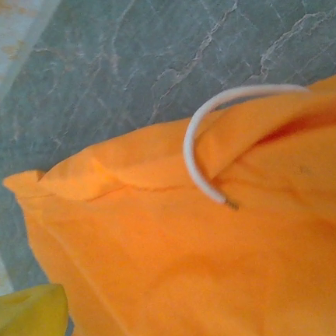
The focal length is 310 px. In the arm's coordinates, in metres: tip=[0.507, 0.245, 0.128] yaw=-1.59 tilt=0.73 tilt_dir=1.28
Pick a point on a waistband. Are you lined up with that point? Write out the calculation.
Waistband: pixel (160, 160)
Where the gripper would land, going straight down: (308, 222)
Gap right in the image ≈ -0.074 m
Gap up in the image ≈ 0.027 m
Image right, in the arm's axes = (cos(yaw), sin(yaw)) = (cos(-1.59), sin(-1.59)) = (-0.019, -1.000)
Image up, in the arm's axes = (-sin(yaw), cos(yaw)) = (1.000, -0.019)
Move = gap right × image right + gap up × image up = -0.074 × (-0.019, -1.000) + 0.027 × (1.000, -0.019) = (0.028, 0.073) m
New position = tip + move = (0.507, 0.245) + (0.028, 0.073) = (0.535, 0.318) m
Distance to move = √(0.028² + 0.073²) = 0.078 m
Lined up (within 0.02 m)? 0.078 ≥ 0.02, so no
